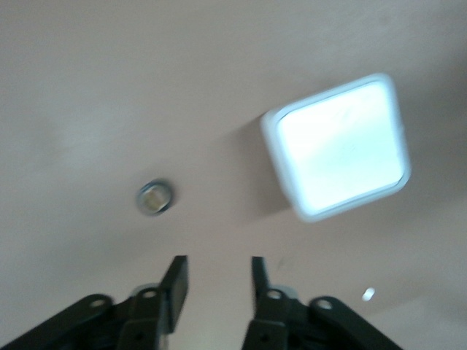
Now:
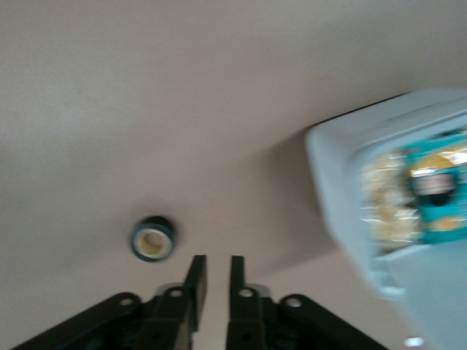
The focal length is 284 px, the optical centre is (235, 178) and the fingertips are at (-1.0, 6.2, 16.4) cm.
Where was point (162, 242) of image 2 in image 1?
[162, 199]
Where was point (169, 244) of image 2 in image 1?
[168, 200]
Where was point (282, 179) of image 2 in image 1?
[246, 152]
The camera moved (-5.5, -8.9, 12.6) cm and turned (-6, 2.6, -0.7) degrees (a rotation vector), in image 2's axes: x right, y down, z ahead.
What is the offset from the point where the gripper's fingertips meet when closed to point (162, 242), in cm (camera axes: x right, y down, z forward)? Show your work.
Match in image 1: (162, 199)
Lens distortion: small
Without the rotation = (162, 199) rotated by (6, -2.6, 0.7) degrees = (148, 168)
Parallax in y = 168 − 242 = -74 px
Pixels from centre = 168 − 178 = -10 px
Depth = (focal length × move down − pixels from centre × move ahead) ÷ parallax = (284 × (-8.9) − (-10) × 12.6) ÷ (-74) = (-2527.6 − (-126)) ÷ (-74) = -2401.6 ÷ (-74) = 32.5 cm
Right of the camera ≈ -8.5 cm
Down from the camera ≈ 7.4 cm
Offset = (right, down, depth) − fingertips = (-8.5, 7.4, 32.5) − (-1.0, 6.2, 16.4) = (-7.5, 1.2, 16.1) cm
If I closed now, would that point be between the fingertips? no
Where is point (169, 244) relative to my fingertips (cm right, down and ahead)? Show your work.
Match in image 1: (168, 200)
Lens distortion: small
Without the rotation = (168, 200) rotated by (6, -2.6, 0.7) degrees = (154, 169)
Parallax in y = 169 − 244 = -75 px
Pixels from centre = 169 − 178 = -9 px
Depth = (focal length × move down − pixels from centre × move ahead) ÷ parallax = (284 × (-8.9) − (-9) × 12.6) ÷ (-75) = (-2527.6 − (-113.4)) ÷ (-75) = -2414.2 ÷ (-75) = 32.2 cm
Right of the camera = (x − centre x) × depth ÷ focal length = (169 − 235) × 32.2 ÷ 284 = -7.5 cm
Down from the camera = (y − centre y) × depth ÷ focal length = (244 − 178) × 32.2 ÷ 284 = 7.5 cm
Offset = (right, down, depth) − fingertips = (-7.5, 7.5, 32.2) − (-1.0, 6.2, 16.4) = (-6.5, 1.3, 15.8) cm
If I closed now, would that point be between the fingertips? no
